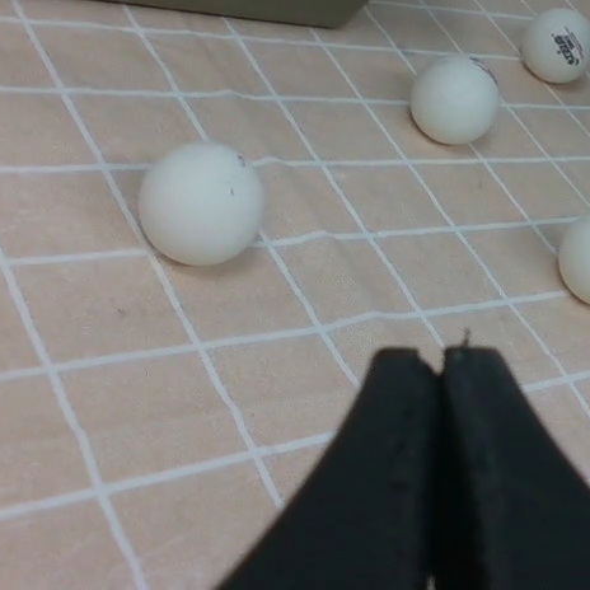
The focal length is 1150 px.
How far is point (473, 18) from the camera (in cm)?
63.1
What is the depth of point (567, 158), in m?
0.56
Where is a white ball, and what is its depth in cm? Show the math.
Location: (200, 200)
Endpoints: (157, 248), (246, 160)
Size in pixels = sqrt((246 - 157)^2 + (248 - 160)^2) = 125 px
Actual size: about 3.8 cm
Depth = focal length * actual size / size in pixels = 1150 * 3.8 / 125 = 35.0 cm
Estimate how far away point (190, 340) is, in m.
0.34
